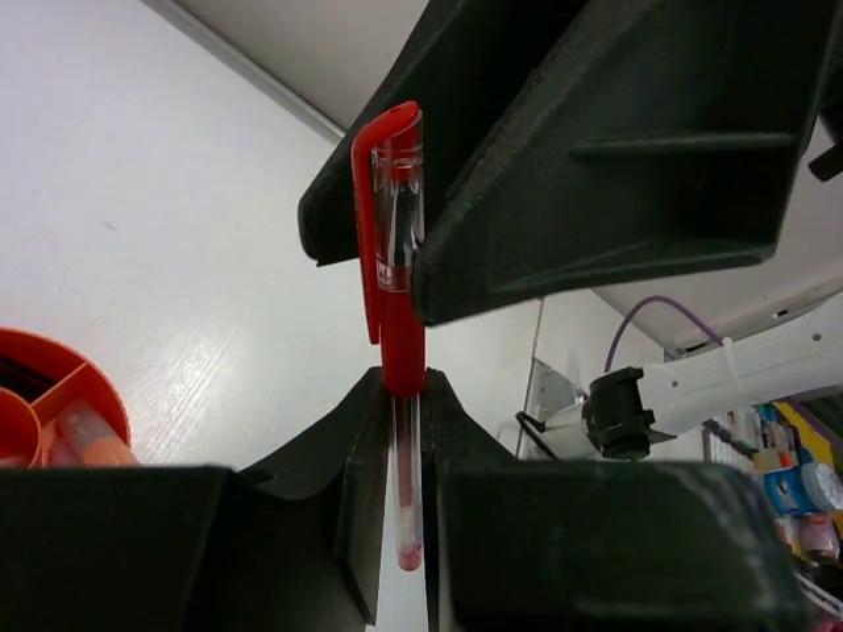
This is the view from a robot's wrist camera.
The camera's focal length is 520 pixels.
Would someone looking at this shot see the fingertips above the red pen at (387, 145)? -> No
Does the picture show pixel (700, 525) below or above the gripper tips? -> Below
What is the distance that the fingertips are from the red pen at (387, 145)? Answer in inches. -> 3.0 in
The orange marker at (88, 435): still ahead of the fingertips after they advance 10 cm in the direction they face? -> No
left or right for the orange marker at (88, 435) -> Left
